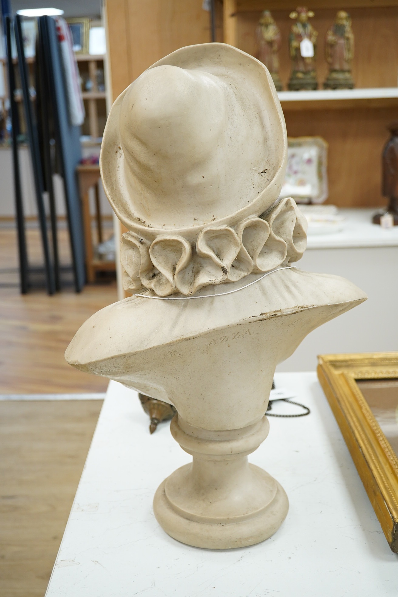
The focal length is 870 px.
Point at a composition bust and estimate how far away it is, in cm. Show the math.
Position in the image: (205, 280)
Opposite edges: (194, 47), (219, 545)
Size in the image = sqrt((219 - 194)^2 + (545 - 47)^2) = 499 px
Real size: about 64.3 cm
Distance from the camera = focal length * real size / size in the image = 870 * 64.3 / 499 = 112.1 cm
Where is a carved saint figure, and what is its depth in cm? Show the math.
Position in the image: (302, 51)
Opposite edges: (302, 6), (303, 88)
Size in the image = sqrt((303 - 302)^2 + (88 - 6)^2) = 82 px
Real size: about 21.4 cm
Distance from the camera = focal length * real size / size in the image = 870 * 21.4 / 82 = 227.0 cm
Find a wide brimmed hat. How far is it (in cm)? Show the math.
Position in the image: (194, 144)
Opposite edges: (126, 226), (261, 63)
Size in the image = sqrt((261 - 126)^2 + (226 - 63)^2) = 212 px
Real size: about 26.8 cm
Distance from the camera = focal length * real size / size in the image = 870 * 26.8 / 212 = 110.0 cm
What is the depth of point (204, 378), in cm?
116.0
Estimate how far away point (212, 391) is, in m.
1.172
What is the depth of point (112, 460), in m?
1.413
